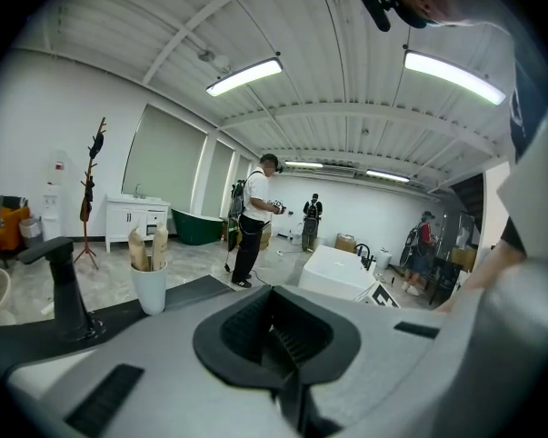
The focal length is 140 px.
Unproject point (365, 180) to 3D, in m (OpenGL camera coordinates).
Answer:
(2.924, 1.236, -3.823)

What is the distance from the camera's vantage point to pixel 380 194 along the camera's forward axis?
366.4 centimetres

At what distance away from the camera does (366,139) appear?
2315 millimetres

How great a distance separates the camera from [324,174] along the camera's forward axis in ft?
14.067

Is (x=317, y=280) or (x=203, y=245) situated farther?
(x=203, y=245)

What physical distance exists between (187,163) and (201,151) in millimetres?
462

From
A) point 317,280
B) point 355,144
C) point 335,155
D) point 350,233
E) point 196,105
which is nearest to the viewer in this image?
point 317,280

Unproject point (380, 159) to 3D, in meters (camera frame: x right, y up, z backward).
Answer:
(2.606, 1.464, -2.722)

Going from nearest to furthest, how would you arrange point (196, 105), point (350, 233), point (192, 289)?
point (192, 289), point (196, 105), point (350, 233)

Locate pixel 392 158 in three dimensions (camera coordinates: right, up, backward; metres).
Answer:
(2.880, 1.479, -2.581)

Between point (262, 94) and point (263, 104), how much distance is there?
7.92 inches

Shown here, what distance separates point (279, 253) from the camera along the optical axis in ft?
10.725

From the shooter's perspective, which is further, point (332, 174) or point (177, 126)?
point (332, 174)

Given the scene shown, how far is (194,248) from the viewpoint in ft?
7.729

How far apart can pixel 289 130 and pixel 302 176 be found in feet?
6.666

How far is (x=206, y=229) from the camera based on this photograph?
266.7 centimetres

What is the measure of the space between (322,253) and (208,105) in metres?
3.451

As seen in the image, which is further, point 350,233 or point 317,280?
point 350,233

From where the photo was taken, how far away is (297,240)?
4.687 metres

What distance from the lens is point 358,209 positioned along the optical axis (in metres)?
3.964

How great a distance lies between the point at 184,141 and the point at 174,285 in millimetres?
2718

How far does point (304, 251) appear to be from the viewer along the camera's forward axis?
3.834m

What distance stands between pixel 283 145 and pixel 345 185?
234.1 centimetres
